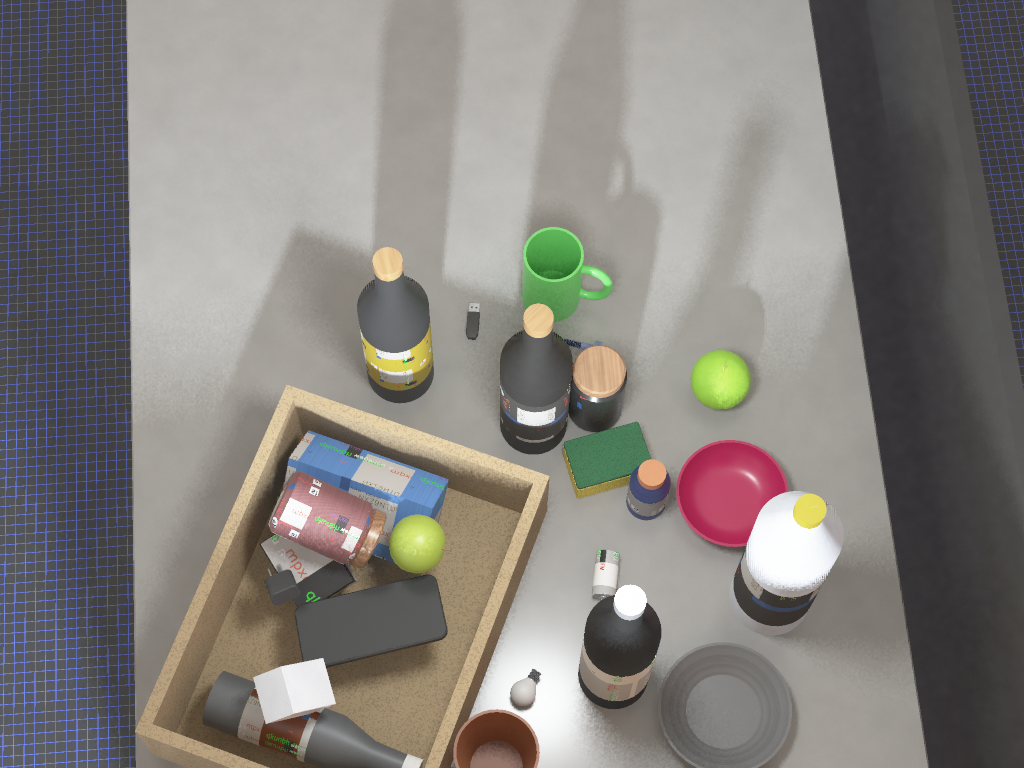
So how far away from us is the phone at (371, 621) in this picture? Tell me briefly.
I'd say 2.11 m.
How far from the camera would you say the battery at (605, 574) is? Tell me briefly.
Depth: 2.19 m.
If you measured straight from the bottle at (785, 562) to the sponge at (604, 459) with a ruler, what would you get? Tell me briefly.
Estimated: 0.32 m.
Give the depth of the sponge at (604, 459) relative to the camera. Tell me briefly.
It's roughly 2.22 m from the lens.
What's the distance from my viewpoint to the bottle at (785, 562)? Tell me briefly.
Close to 1.97 m.
